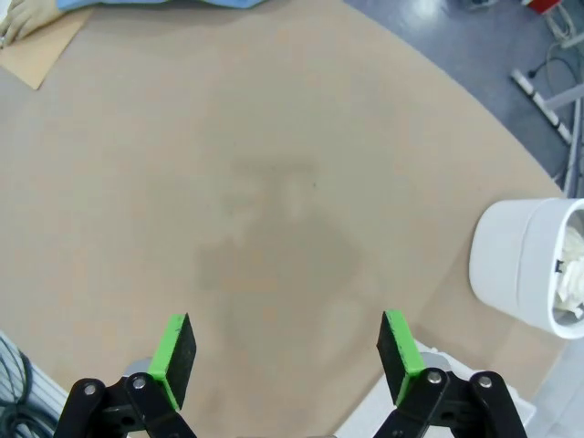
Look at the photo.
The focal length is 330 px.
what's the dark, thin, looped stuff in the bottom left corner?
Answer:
it looks like a coiled dark cable.
closer one? the table at (274, 138) / the white bin at (515, 265)
Reply in plain English.
Answer:
Pretty sure it's the white bin.
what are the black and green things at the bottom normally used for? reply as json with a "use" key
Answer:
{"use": "gripping and picking up objects"}
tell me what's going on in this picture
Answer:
a mostly empty beige table seen from above, with a white container lying on the right, a hand at the top left and two gripper fingers at the bottom.
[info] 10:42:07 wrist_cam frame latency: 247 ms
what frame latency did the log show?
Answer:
247 ms
Is the spot at pixel (425, 227) located more distant from the camera compared to the spot at pixel (148, 400)?
Answer:
Yes
